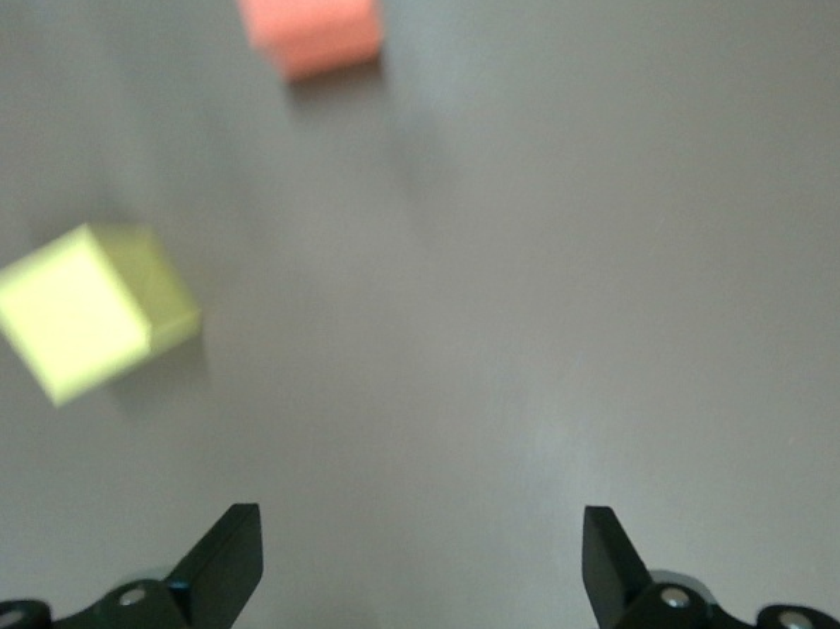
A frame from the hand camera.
**How far forward must the end effector still travel before its fingertips come level with the yellow block near x=95, y=303?**
about 11.7 cm

**Report the depth value at the orange block near x=312, y=28.**
about 27.5 cm

**lateral offset of the yellow block near x=95, y=303 from the gripper fingers?**
left: 17.3 cm

**Which one, up or down in the camera frame, makes the tool point straight at the yellow block near x=95, y=303?**
up

**So is the orange block near x=312, y=28 left of the fingers, or right of them?**
left

**Which one, up or down in the camera frame, makes the tool point straight at the orange block near x=312, y=28?**
up

